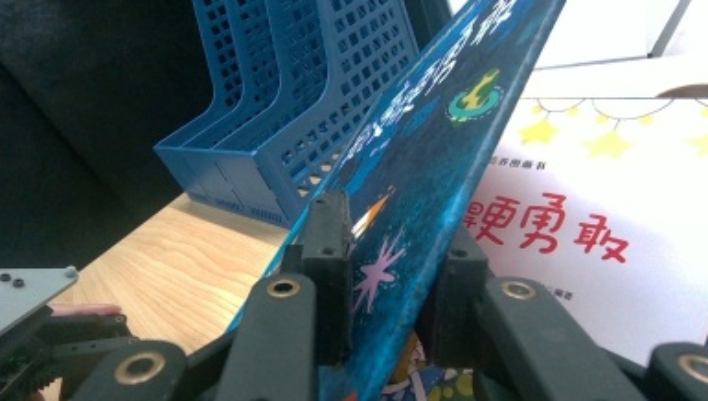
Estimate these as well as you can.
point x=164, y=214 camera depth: 56.8 centimeters
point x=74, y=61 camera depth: 106.3 centimeters
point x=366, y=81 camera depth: 43.3 centimeters
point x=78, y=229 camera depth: 111.1 centimeters
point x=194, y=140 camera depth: 47.2 centimeters
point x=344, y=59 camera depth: 40.8 centimeters
